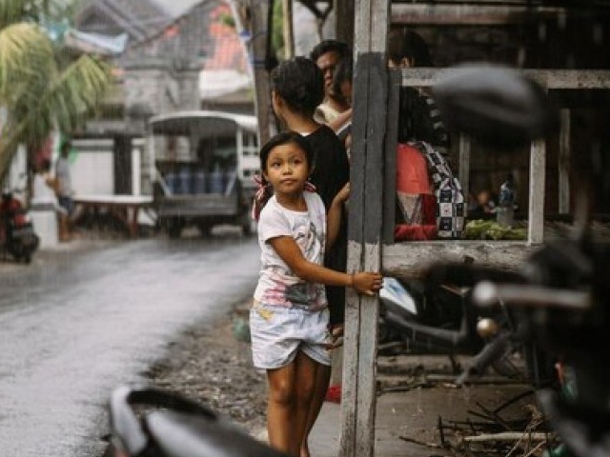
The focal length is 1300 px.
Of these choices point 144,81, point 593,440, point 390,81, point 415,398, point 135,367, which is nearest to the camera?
point 593,440

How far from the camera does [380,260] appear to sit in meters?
5.55

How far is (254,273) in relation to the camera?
58.5 ft

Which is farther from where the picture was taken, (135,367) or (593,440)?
(135,367)

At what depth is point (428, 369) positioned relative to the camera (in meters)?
8.82

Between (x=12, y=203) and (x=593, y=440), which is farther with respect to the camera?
(x=12, y=203)

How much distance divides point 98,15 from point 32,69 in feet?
93.3

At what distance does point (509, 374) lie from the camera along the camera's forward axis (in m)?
7.66

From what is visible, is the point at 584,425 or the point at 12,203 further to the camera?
the point at 12,203

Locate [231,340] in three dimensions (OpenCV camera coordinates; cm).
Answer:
(-63, 95, 1110)

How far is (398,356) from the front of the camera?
9221 mm

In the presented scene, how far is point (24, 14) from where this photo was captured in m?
20.5

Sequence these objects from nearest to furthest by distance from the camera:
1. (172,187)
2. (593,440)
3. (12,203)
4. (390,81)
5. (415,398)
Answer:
(593,440) < (390,81) < (415,398) < (12,203) < (172,187)

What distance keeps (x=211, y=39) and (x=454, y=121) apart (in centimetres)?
4758

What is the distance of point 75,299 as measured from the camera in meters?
14.4

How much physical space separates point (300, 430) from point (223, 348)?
5.01 metres

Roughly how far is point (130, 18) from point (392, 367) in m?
41.4

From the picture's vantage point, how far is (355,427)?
561 cm

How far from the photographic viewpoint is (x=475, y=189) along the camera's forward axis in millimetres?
10767

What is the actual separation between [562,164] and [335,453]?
2.11 metres

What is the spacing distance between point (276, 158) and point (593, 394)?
3.37 meters

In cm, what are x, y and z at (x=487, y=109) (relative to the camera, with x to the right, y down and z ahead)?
(29, -19, 208)

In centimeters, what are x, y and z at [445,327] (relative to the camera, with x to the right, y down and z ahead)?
(85, 59, 788)
